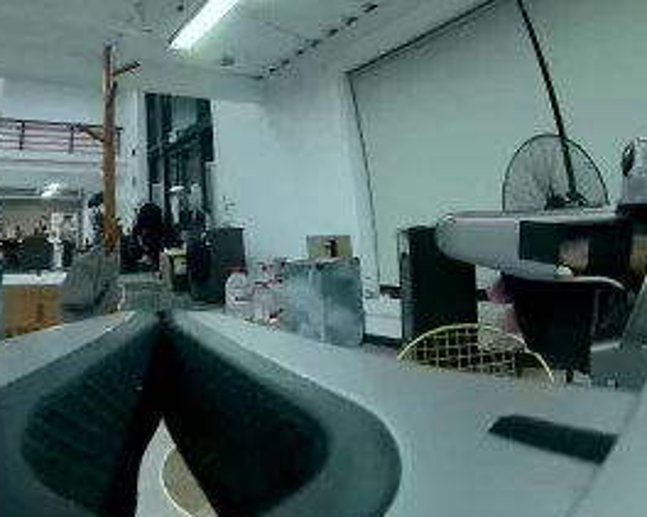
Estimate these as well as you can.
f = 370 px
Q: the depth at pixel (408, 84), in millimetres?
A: About 3782 mm
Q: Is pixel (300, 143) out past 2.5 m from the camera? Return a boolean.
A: True
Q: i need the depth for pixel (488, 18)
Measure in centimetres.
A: About 311.2 cm
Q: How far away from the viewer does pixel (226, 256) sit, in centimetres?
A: About 487.8 cm
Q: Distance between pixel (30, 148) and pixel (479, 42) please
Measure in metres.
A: About 7.376 m
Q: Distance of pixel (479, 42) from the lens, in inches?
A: About 128.0 in
